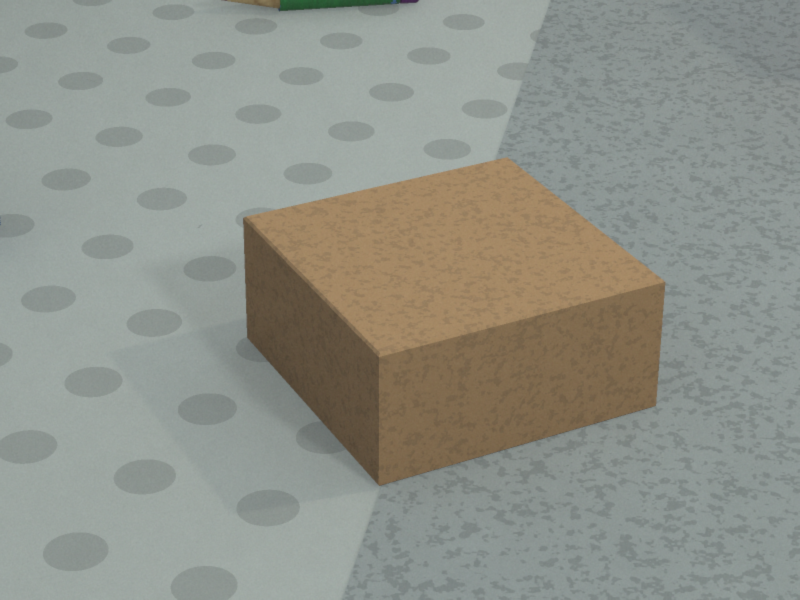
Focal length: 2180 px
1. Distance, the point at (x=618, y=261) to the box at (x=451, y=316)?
Around 6.6 cm.
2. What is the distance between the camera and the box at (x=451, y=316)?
Around 67.4 cm.
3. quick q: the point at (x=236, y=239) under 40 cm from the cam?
No.
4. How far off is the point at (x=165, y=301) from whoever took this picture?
Around 78.0 cm.
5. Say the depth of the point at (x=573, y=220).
Around 73.0 cm.
